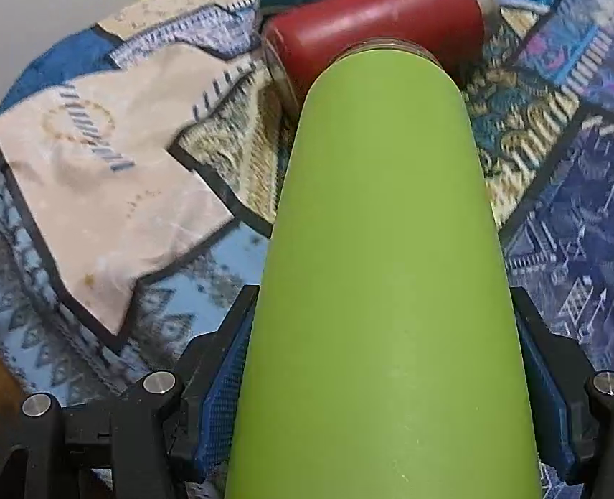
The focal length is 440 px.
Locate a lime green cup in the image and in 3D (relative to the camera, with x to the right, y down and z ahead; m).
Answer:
(386, 286), at (0.014, 0.007, 0.079)

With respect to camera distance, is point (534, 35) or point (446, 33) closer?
point (446, 33)

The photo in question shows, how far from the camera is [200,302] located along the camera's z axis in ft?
0.57

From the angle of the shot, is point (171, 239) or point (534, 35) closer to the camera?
point (171, 239)

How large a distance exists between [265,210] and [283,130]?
0.05 meters

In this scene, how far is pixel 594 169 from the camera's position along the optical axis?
0.567 feet

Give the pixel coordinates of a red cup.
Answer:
(379, 20)

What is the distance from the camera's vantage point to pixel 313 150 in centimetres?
11.4

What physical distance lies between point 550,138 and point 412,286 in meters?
0.16

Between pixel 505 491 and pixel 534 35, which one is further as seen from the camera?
pixel 534 35

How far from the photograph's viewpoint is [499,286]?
8.5cm

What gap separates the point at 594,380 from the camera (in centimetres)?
6.8

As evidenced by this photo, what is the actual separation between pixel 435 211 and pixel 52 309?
0.19m

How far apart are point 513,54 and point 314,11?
129 mm

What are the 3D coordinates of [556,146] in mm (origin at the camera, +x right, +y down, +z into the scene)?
(119, -47, 184)

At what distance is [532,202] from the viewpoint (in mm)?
171

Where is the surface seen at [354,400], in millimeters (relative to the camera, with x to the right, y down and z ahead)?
(7, 24, 68)

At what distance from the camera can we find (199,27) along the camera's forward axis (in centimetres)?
48.0

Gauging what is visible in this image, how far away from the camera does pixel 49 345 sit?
0.694 ft
